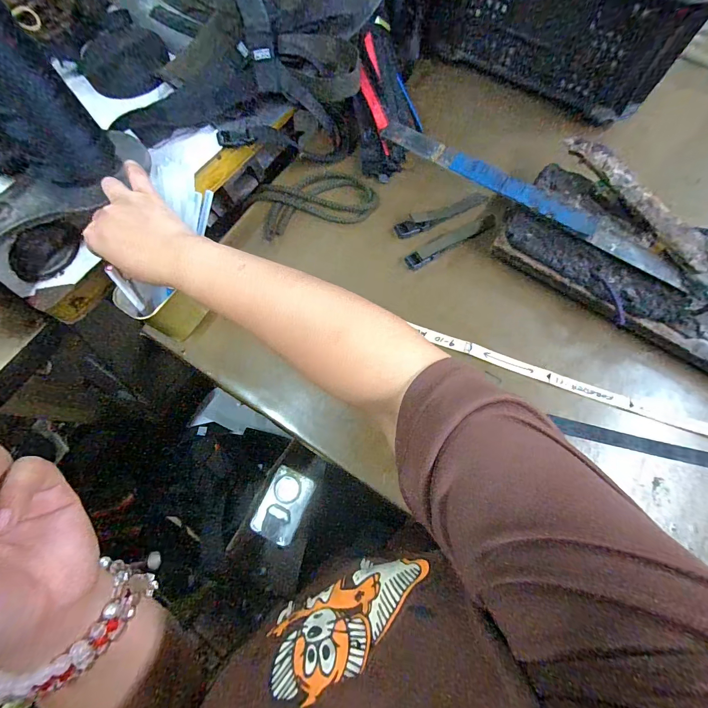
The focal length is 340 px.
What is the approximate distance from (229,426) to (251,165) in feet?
1.89

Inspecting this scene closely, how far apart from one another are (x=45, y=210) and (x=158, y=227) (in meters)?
0.17

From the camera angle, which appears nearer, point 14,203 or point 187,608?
point 14,203

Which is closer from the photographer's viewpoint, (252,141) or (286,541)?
(252,141)

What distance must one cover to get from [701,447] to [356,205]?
52.2cm

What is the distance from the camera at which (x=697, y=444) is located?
15.53 inches

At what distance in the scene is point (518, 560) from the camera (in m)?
0.15

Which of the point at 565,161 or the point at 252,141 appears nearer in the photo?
the point at 252,141

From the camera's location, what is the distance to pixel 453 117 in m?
0.60

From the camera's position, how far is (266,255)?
0.46 m

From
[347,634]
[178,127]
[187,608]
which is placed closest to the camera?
[347,634]

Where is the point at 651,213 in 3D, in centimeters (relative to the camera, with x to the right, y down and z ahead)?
(34.9, -16.5, 39.9)

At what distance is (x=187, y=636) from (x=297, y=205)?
30.68 inches

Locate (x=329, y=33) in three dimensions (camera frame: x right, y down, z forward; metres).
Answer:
(-0.033, -0.418, 0.443)

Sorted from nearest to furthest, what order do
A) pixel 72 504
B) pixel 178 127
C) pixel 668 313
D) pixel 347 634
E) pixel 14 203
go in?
pixel 72 504, pixel 347 634, pixel 14 203, pixel 668 313, pixel 178 127

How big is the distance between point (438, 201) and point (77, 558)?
1.744ft

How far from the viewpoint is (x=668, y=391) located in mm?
401

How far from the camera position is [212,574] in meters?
0.72

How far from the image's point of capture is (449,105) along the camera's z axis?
58.8 centimetres

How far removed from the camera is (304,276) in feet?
0.82

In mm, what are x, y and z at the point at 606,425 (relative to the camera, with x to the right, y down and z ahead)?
(303, 85, 408)

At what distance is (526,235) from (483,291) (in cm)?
8.6

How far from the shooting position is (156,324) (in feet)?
1.33
